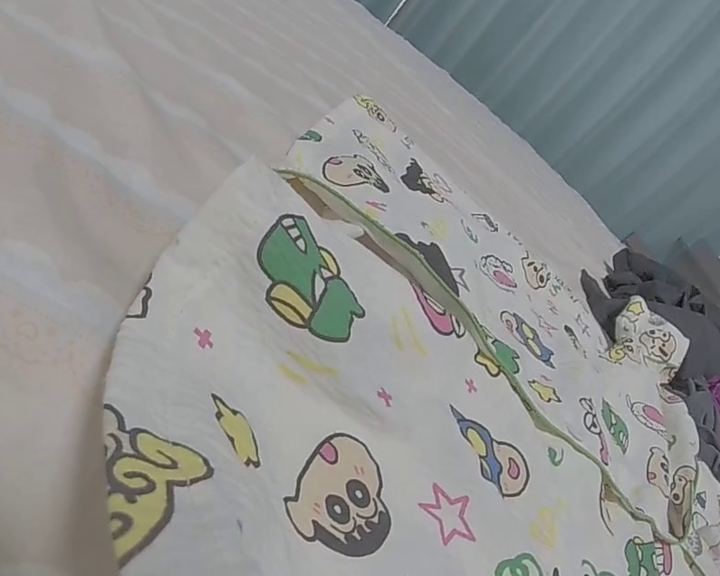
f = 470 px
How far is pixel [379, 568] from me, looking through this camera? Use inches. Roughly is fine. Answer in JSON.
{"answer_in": 5}
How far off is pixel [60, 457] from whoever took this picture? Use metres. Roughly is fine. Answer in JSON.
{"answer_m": 0.09}
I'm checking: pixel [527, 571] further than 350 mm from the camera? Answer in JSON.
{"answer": false}
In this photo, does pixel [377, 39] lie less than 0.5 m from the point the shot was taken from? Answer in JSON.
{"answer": false}
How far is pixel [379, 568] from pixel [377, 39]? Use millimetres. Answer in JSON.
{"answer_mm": 912}
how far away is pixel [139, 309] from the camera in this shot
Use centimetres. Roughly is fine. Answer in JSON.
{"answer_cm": 12}
